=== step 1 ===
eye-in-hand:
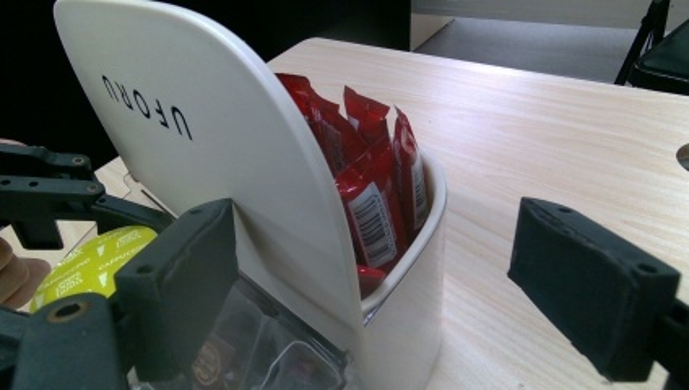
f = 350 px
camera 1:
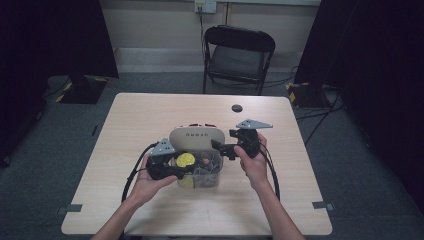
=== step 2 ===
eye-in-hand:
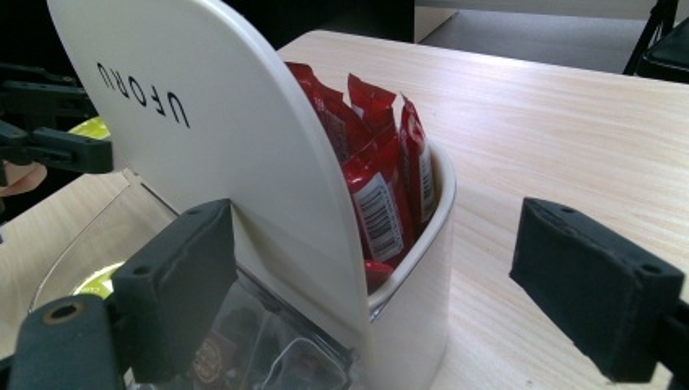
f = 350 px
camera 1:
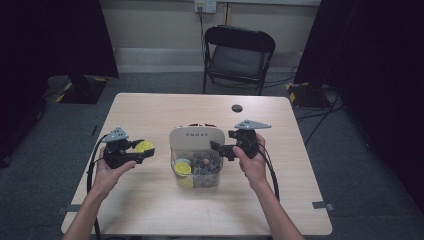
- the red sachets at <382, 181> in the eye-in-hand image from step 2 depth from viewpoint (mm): 108
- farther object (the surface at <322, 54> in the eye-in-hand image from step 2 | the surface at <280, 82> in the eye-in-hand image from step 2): surface at <322, 54> in the eye-in-hand image from step 2
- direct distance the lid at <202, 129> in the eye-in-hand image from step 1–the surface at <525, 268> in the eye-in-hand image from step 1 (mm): 90
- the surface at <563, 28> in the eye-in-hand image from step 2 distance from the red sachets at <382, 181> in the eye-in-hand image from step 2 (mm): 1980
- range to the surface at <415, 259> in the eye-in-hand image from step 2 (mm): 100
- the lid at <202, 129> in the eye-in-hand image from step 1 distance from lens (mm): 91
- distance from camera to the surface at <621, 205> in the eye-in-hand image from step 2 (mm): 251
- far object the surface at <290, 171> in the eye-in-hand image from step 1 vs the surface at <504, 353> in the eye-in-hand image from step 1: surface at <504, 353> in the eye-in-hand image from step 1
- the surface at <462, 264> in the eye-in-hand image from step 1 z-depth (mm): 253
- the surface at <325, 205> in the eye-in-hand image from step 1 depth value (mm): 68
